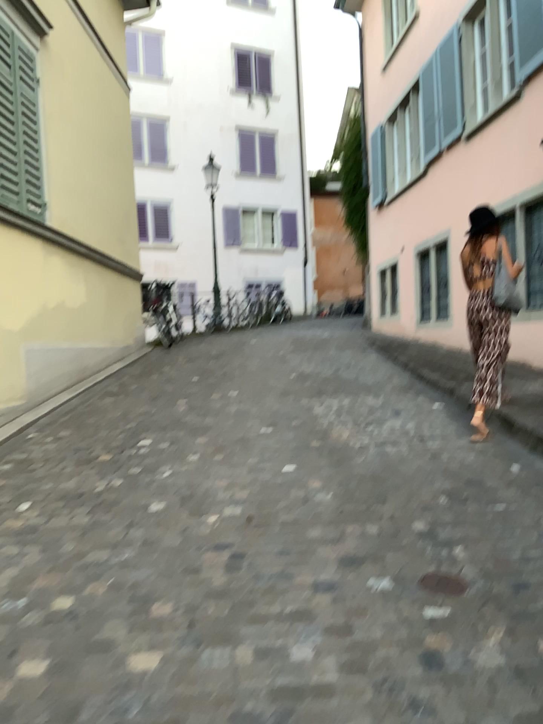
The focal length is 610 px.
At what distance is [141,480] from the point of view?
364 cm

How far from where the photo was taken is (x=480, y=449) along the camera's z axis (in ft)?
13.2

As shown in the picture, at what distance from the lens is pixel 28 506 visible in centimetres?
329

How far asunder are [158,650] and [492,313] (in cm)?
343

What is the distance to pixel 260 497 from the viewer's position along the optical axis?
3.34 m

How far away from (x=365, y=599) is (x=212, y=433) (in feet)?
8.17

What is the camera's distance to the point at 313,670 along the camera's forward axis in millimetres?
1934

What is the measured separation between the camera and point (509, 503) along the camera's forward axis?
10.4ft

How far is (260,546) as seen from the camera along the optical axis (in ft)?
9.10

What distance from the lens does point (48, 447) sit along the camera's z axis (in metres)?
4.37

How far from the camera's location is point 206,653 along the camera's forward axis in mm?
2020

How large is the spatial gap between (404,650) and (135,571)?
1.15m

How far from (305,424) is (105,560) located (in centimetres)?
242

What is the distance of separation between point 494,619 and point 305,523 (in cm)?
104

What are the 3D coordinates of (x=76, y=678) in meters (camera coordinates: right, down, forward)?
(-0.61, 1.02, 1.90)

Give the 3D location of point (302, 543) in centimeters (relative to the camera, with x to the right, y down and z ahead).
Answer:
(15, 87, 279)

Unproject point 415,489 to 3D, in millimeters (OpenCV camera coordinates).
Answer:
(818, 761, 3406)
